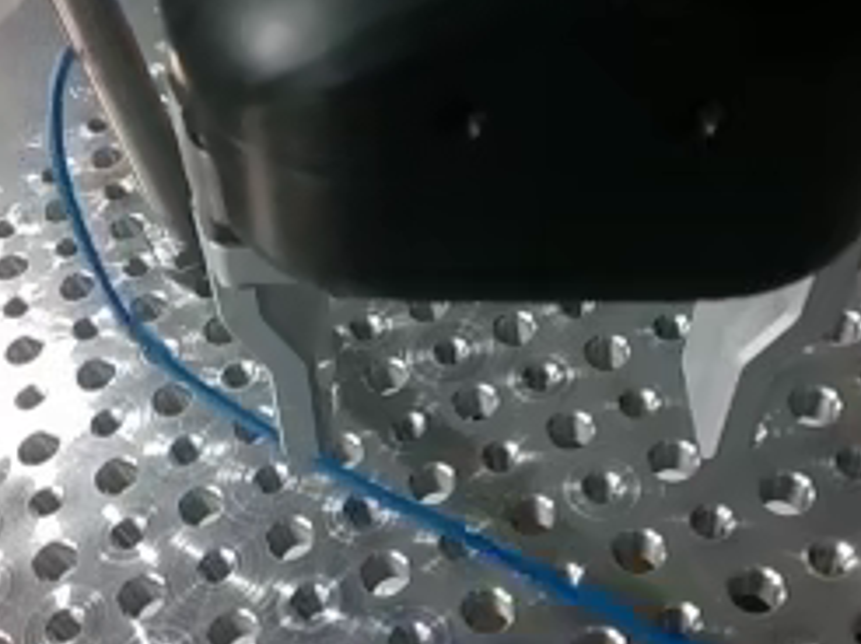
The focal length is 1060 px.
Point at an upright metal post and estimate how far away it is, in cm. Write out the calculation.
Position in the image: (106, 92)
Opposite edges: (98, 103), (148, 79)
Apparent size = sqrt((148 - 98)^2 + (103 - 79)^2) = 55 px
Actual size: about 1.1 cm
Depth = focal length * actual size / apparent size = 1060 * 1.1 / 55 = 21.2 cm
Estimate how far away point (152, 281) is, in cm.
24.4
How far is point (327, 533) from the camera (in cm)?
19.7
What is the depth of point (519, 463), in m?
0.200
